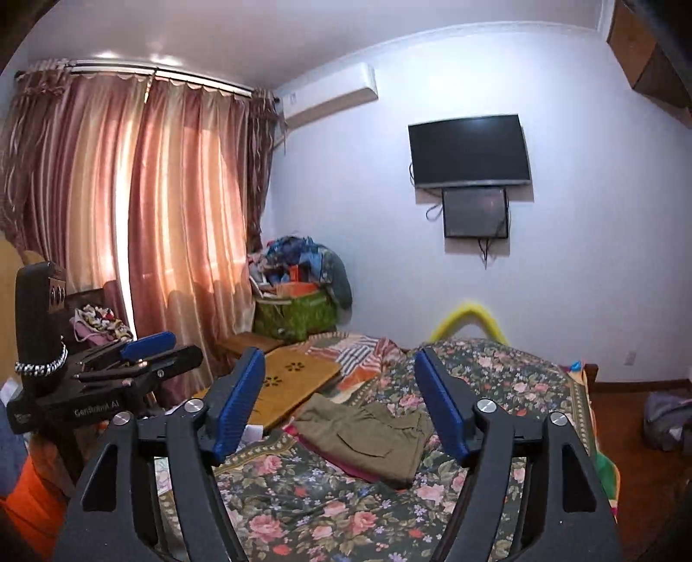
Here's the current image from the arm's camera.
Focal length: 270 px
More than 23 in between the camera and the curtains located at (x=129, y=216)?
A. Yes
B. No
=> A
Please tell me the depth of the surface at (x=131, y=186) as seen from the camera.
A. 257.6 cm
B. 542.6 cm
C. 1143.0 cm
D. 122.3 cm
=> D
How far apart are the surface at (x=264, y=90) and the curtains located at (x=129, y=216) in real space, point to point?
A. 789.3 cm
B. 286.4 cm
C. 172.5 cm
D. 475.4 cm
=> C
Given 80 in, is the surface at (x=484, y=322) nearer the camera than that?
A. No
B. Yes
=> B
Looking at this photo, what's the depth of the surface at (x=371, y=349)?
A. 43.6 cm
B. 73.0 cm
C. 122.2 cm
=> C
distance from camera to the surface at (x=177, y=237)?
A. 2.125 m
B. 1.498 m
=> B
